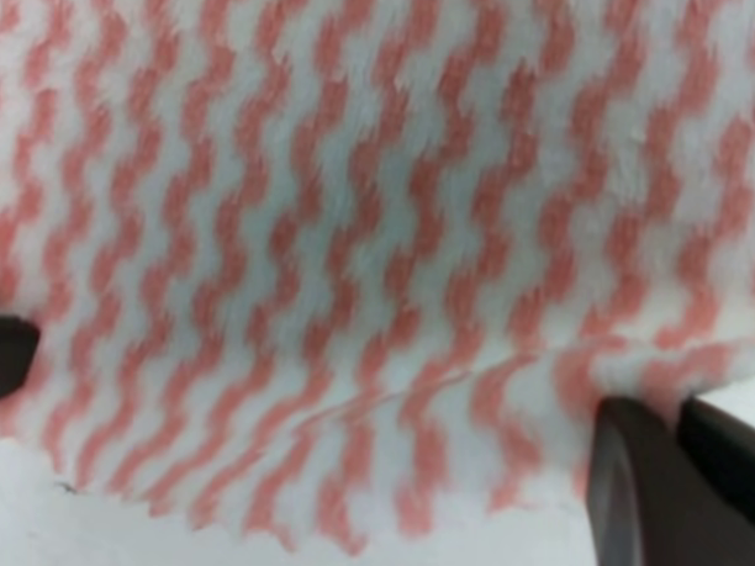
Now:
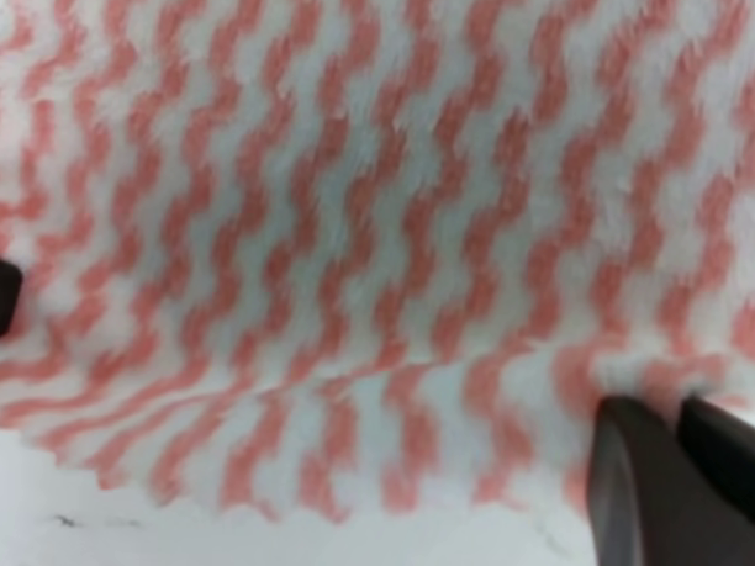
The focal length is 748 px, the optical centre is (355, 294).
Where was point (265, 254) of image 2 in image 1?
[268, 224]
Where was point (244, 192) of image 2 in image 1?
[244, 161]
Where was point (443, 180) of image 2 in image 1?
[448, 138]
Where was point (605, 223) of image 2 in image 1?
[619, 175]
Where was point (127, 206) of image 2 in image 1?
[125, 181]
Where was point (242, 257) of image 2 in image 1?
[245, 228]
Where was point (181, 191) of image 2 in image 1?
[179, 163]
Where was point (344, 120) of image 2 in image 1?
[343, 82]
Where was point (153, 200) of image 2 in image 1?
[151, 174]
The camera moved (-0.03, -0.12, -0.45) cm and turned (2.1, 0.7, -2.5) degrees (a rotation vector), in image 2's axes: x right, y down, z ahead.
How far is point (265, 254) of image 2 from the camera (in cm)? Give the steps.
Match in image 1: (268, 224)
Lens distortion: small
Without the rotation = (268, 224) rotated by (-2.1, -0.7, 2.5) degrees = (262, 248)
Shift in y = 248 - 254 = -6 px, too small to triangulate
Depth by eye: about 17.1 cm
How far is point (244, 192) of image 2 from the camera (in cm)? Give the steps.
Match in image 1: (244, 161)
Lens distortion: small
Without the rotation = (244, 161) rotated by (-2.1, -0.7, 2.5) degrees = (241, 184)
Shift in y = 184 - 192 = -8 px, too small to triangulate
Depth by eye: about 16.9 cm
